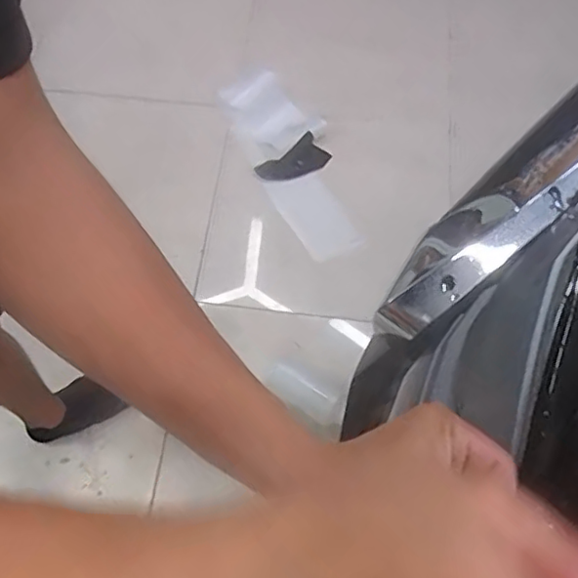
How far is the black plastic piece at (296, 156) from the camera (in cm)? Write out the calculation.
Endpoints: (256, 175), (313, 136)
Real size ≈ 18.3 cm
Size in pixels = sqrt((313 - 256)^2 + (175 - 136)^2) = 69 px
Focal length ≈ 620 px
Depth = focal length * real size / size in pixels = 620 * 18.3 / 69 = 164.4 cm
